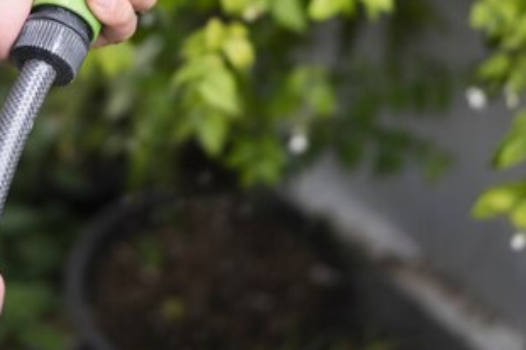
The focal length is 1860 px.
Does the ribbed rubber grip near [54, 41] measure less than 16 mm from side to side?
no
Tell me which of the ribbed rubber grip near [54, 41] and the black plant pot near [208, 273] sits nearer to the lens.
the ribbed rubber grip
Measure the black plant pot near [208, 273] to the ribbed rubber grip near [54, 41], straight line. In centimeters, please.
roughly 91.2 cm
